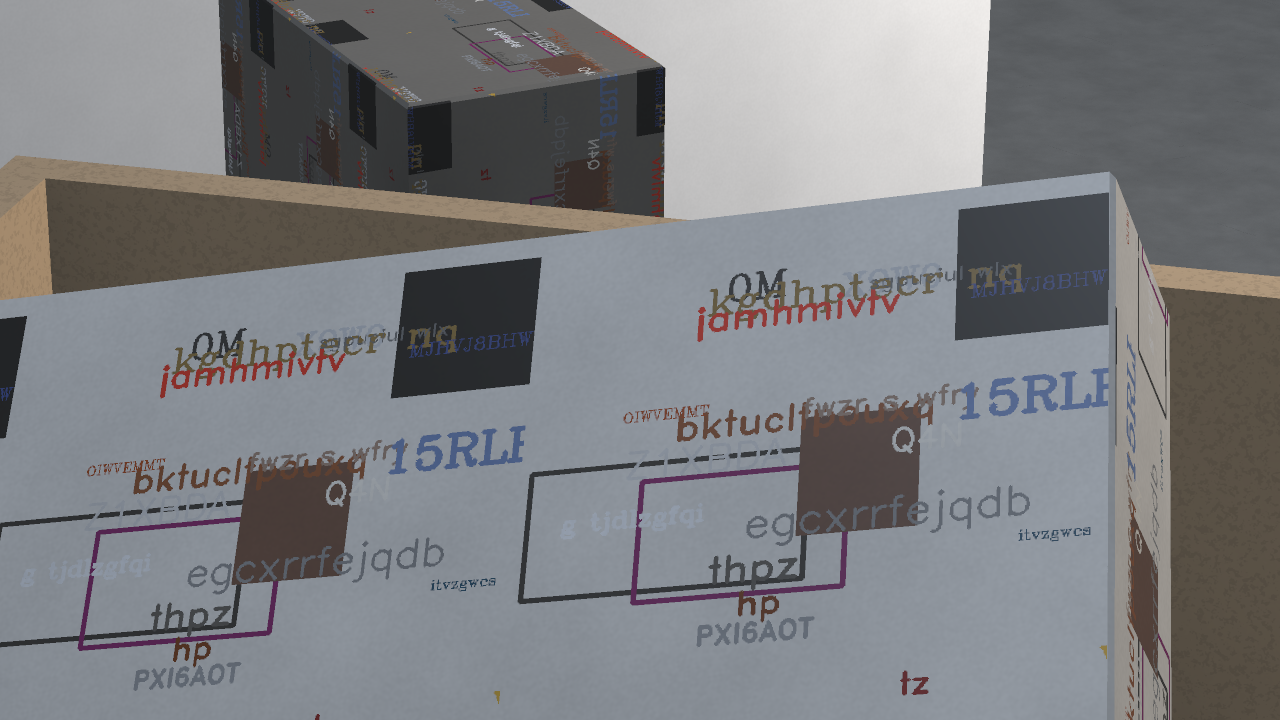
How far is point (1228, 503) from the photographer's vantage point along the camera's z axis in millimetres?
663

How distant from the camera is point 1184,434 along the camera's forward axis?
660 mm

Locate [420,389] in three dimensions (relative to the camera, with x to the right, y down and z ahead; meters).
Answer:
(-0.033, 0.004, 0.534)

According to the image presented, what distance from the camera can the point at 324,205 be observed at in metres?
0.68

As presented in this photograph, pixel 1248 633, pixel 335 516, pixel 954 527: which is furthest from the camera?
pixel 1248 633

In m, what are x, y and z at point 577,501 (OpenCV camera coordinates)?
(-0.009, 0.020, 0.516)

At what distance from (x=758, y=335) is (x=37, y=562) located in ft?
0.38

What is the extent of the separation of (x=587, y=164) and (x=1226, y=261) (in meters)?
2.37

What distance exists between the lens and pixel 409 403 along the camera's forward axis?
0.53 metres

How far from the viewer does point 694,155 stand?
3.220 ft

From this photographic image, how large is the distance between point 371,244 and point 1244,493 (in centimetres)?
17.1

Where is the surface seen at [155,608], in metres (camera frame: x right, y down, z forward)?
(-0.072, 0.037, 0.530)

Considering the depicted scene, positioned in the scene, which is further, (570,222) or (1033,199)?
(570,222)

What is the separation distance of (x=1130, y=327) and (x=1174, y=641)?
0.17 meters

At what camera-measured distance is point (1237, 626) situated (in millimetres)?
672

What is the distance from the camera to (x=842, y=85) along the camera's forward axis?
1.00 meters

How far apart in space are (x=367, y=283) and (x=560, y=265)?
31 millimetres

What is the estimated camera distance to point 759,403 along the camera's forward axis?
514 millimetres

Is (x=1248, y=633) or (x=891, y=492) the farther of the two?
(x=1248, y=633)

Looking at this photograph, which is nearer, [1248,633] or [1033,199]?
[1033,199]

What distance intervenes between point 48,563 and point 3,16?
1.101 ft

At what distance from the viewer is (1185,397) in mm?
657

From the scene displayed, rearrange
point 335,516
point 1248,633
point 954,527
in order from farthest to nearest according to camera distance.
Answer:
point 1248,633, point 335,516, point 954,527
